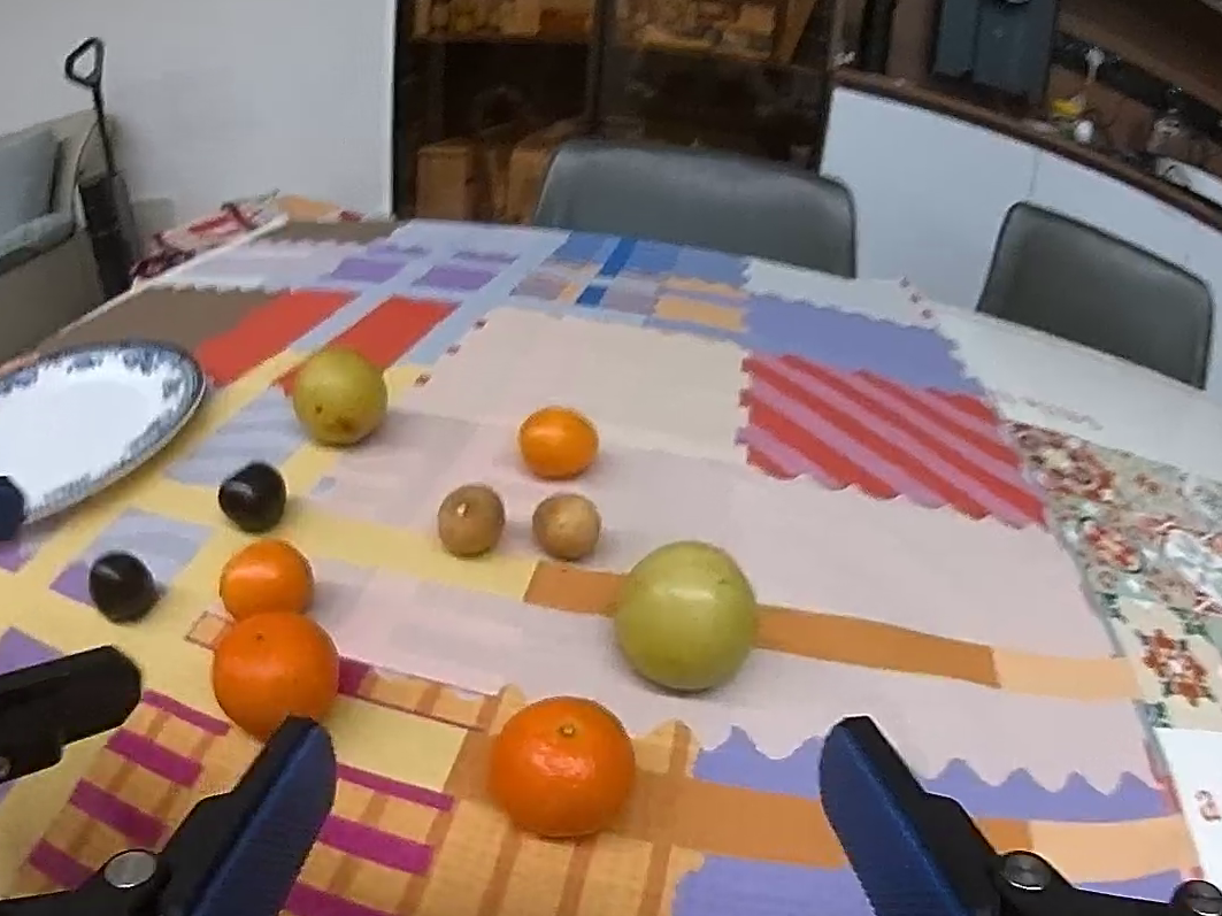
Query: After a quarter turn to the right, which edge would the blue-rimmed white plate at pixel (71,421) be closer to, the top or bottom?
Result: top
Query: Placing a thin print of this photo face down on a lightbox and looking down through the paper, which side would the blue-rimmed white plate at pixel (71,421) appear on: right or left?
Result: right
